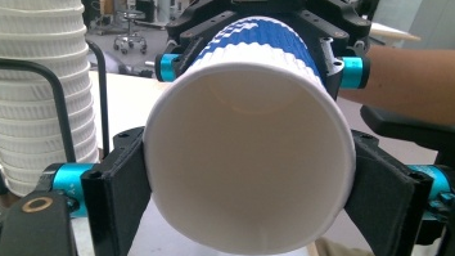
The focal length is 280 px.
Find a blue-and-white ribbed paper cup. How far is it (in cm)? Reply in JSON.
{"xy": [235, 200], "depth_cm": 9.7}
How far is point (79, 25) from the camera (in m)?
0.199
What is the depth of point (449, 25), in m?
3.453
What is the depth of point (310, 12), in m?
0.173
